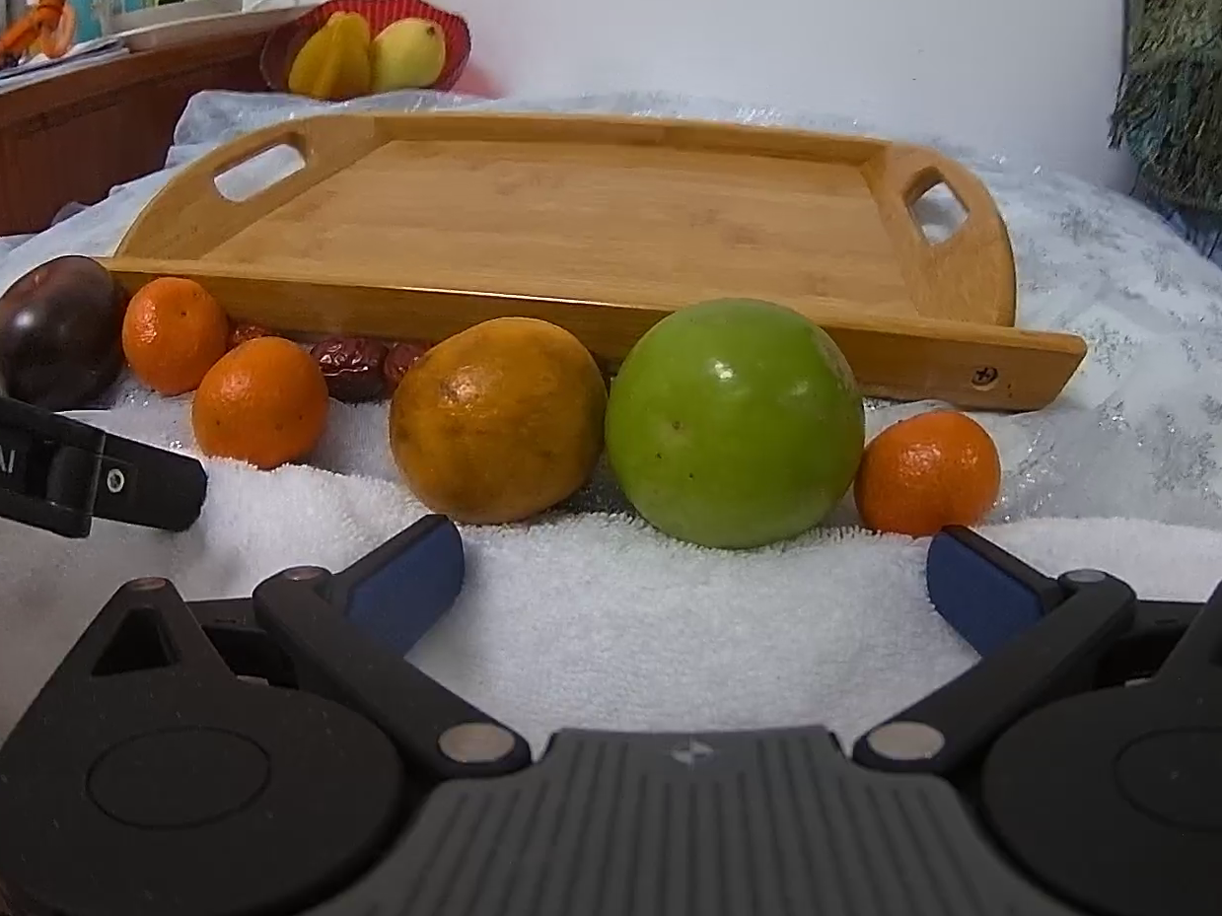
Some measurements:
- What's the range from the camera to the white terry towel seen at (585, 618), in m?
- approx. 0.130 m
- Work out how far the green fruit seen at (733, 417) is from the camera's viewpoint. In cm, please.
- approx. 13.7 cm
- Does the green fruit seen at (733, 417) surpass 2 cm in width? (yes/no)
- yes
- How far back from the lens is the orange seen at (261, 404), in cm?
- approx. 16.2 cm
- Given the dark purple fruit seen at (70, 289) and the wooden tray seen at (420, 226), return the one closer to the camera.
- the dark purple fruit
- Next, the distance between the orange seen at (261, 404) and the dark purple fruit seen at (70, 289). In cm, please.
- approx. 11.3 cm
